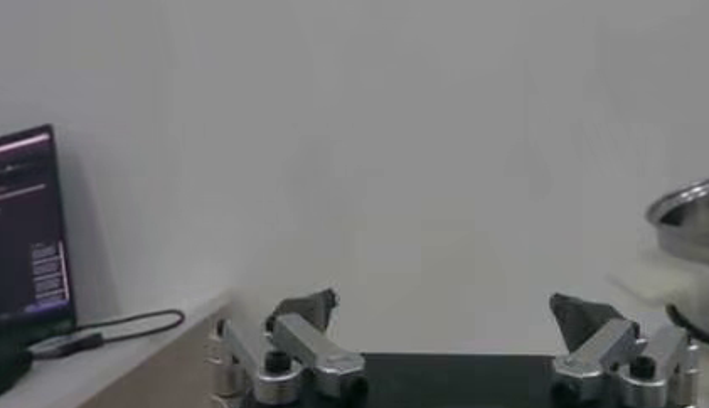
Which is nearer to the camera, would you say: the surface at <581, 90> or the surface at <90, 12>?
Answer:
The surface at <581, 90>.
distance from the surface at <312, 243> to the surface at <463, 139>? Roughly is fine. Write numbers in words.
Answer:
Nine inches.
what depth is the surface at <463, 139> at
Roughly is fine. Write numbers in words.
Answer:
Twenty-six inches.
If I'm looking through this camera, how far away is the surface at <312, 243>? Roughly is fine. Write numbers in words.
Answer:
Twenty-eight inches.
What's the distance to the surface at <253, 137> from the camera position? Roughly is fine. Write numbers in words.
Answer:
Twenty-eight inches.
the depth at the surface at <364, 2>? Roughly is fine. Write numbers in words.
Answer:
Twenty-six inches.
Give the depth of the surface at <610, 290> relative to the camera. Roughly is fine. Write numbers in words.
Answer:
Twenty-five inches.
